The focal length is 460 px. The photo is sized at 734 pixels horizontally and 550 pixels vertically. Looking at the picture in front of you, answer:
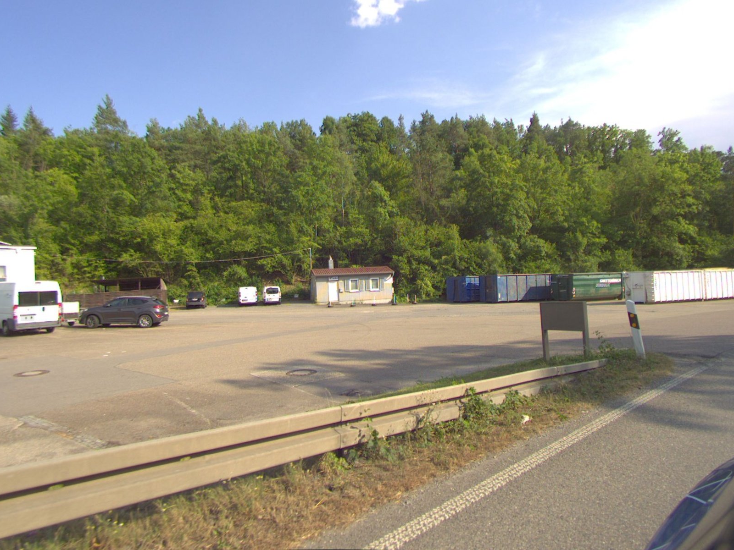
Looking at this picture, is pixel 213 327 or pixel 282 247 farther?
pixel 282 247

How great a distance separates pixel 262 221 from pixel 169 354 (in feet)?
164

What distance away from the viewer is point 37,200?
1841 inches

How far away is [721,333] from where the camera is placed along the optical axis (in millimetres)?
12460

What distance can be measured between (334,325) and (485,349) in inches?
399

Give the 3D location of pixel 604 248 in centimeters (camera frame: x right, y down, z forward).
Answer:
(3385, -363, 6784)

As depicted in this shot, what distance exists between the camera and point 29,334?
65.7 ft

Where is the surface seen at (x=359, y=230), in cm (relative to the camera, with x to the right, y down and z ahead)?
(-92, -528, 5578)

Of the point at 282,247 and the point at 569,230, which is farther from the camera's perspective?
the point at 569,230

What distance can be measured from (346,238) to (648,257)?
133 feet

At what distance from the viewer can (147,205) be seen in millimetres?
53069

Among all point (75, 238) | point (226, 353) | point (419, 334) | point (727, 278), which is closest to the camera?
point (226, 353)

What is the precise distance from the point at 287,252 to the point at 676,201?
48642 mm

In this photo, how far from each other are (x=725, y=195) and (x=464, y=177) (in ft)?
107

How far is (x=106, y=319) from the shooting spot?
75.0 ft

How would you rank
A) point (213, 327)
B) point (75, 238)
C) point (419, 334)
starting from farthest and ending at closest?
point (75, 238)
point (213, 327)
point (419, 334)

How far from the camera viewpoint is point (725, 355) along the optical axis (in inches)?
337

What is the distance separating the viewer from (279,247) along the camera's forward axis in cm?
5393

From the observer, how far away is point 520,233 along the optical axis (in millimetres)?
57490

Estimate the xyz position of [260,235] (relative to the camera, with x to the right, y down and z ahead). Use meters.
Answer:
(-12.66, -4.48, 52.97)

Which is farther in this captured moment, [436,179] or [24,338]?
[436,179]

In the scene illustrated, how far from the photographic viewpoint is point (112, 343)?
53.3 ft

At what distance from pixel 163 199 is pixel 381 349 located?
186 feet
